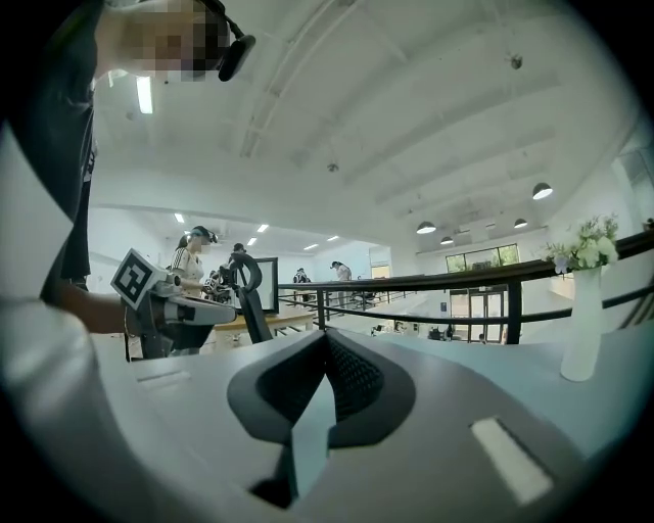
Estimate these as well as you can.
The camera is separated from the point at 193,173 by 2018 millimeters.
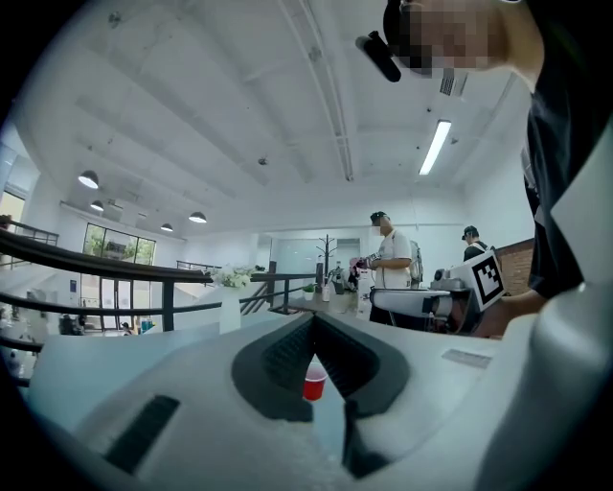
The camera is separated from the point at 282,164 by 3294 millimeters.
